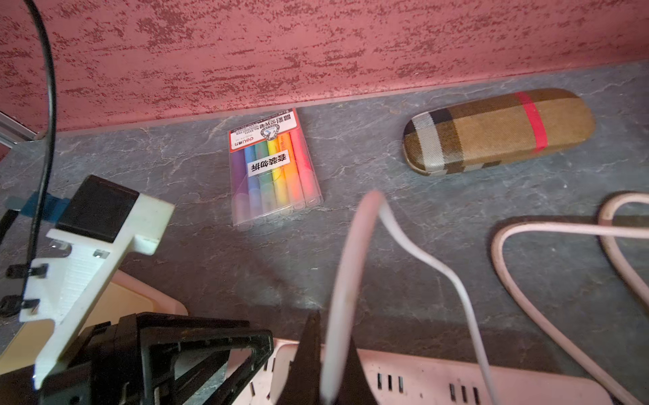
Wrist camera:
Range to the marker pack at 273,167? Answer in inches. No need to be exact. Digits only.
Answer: 10
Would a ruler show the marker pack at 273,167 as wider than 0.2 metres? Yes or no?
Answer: No.
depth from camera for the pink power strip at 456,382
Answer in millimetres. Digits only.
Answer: 138
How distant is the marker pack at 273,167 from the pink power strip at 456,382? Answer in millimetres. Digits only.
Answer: 228
